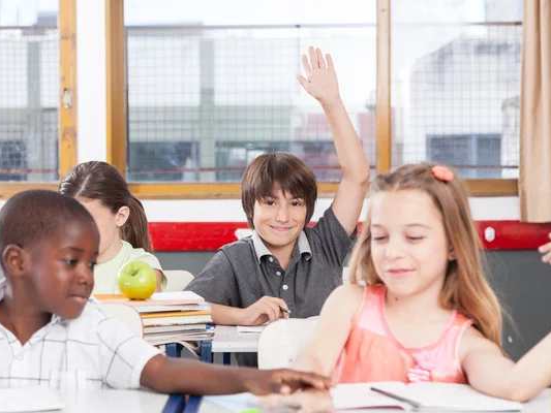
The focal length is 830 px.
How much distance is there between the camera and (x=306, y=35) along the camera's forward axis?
418 cm

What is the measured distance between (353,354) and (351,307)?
0.10m

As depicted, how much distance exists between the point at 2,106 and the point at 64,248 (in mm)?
2927

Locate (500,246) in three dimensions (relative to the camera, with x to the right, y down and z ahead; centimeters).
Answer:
(111, 20, 406)

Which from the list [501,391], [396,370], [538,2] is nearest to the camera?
[501,391]

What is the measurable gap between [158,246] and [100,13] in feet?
3.87

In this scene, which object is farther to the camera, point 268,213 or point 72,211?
point 268,213

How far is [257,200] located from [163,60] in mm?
1587

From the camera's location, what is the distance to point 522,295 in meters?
4.12

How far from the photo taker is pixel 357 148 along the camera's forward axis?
277 centimetres

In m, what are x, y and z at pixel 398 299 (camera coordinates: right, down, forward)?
(0.27, 0.20, 1.81)

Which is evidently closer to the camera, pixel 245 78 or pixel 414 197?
pixel 414 197

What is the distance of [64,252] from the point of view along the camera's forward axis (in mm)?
1483

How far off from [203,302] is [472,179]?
217cm

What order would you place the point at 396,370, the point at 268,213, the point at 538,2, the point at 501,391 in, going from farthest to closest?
the point at 538,2, the point at 268,213, the point at 396,370, the point at 501,391

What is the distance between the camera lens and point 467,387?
1.53m

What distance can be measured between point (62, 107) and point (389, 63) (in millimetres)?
1637

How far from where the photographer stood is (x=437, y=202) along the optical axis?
177 centimetres

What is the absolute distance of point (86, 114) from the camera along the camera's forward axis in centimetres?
408

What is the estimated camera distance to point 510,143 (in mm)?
4218

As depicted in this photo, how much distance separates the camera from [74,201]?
1.54m

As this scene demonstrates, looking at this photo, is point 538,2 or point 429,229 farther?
point 538,2

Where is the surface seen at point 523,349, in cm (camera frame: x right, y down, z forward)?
(124, 72, 415)
